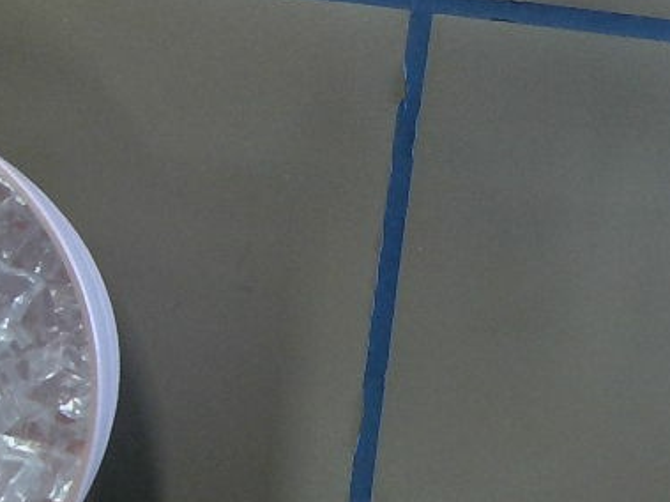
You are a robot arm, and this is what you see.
camera-to-spot at (580, 283) distance: 36cm
the spot at (241, 345) depth: 38cm
sensor-to-spot at (603, 66) distance: 36cm
measured distance the spot at (241, 345) to the spot at (603, 66): 21cm
the spot at (114, 16) depth value: 38cm
the spot at (541, 101) z distance from camera: 36cm
3D dist the spot at (580, 283) to the spot at (541, 426): 7cm
